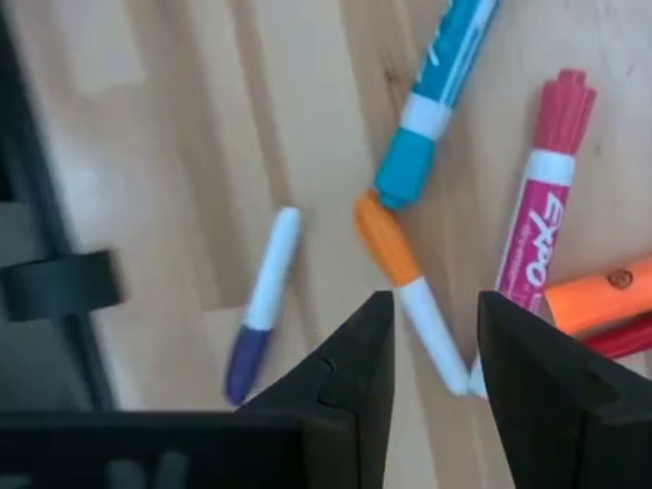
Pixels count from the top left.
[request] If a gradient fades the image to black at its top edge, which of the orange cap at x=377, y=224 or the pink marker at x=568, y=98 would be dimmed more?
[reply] the pink marker
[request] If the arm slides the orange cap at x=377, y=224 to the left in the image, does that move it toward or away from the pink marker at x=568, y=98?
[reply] away from
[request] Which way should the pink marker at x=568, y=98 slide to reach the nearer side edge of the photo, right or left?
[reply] right
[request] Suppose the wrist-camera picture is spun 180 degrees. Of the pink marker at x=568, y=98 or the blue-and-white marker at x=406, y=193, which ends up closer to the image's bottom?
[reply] the pink marker
